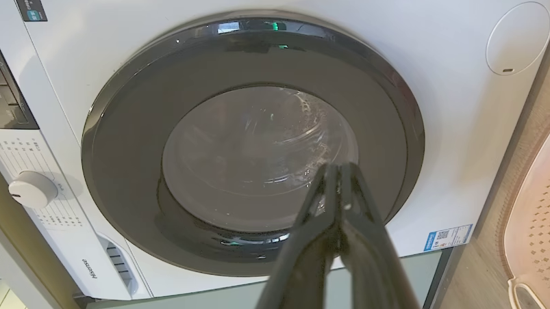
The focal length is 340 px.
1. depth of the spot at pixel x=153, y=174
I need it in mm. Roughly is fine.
523
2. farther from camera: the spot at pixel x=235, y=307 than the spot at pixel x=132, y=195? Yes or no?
yes
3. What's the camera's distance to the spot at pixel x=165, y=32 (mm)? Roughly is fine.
410
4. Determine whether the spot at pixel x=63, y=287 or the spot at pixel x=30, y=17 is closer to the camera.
spot at pixel x=30, y=17
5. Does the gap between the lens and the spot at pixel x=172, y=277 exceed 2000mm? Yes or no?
no
